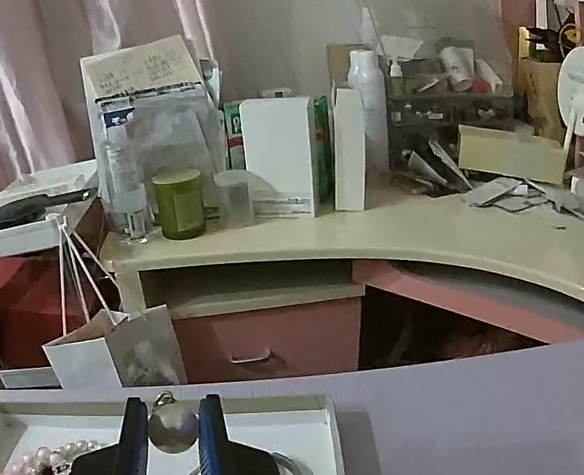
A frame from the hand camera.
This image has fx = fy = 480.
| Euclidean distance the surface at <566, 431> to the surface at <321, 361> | 51.8 cm |
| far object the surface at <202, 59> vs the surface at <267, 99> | the surface at <202, 59> |
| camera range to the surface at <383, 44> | 91.0 cm |
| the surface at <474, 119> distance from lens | 93.6 cm |
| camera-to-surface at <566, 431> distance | 32.9 cm |
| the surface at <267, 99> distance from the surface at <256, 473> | 70.3 cm |
